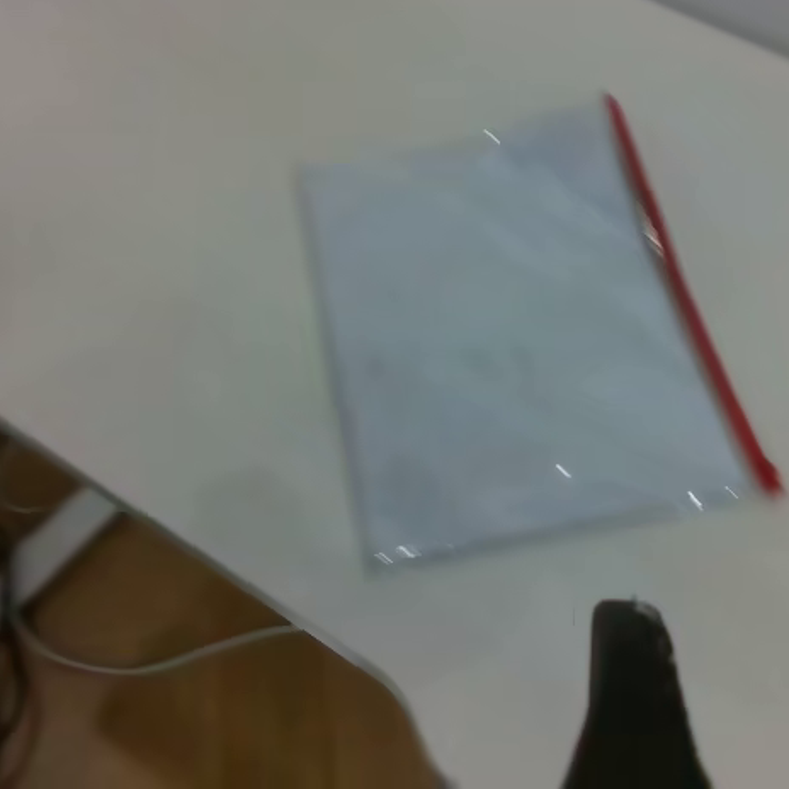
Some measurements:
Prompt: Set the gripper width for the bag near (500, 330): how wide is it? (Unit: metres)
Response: Roughly 0.232 metres.

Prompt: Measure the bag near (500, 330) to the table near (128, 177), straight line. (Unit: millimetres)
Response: 279 millimetres

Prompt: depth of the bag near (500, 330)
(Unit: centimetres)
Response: That's 64.1 centimetres.

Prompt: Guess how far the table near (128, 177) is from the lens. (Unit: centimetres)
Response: The table near (128, 177) sits about 70.4 centimetres away.

